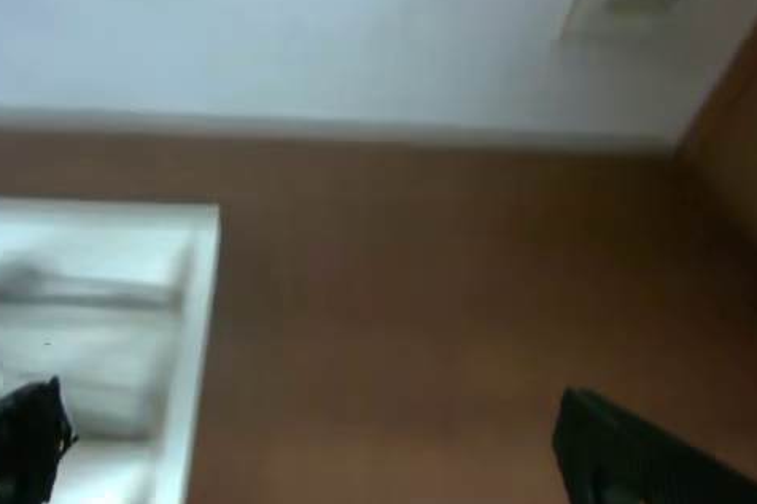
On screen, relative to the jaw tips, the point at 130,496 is lower.
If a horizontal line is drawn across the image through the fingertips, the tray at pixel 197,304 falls above it.
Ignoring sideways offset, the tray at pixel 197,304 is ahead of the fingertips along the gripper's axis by 259 millimetres.
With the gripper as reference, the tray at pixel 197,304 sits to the left.
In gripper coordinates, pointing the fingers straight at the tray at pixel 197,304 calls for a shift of 82 millimetres left and 149 millimetres down.
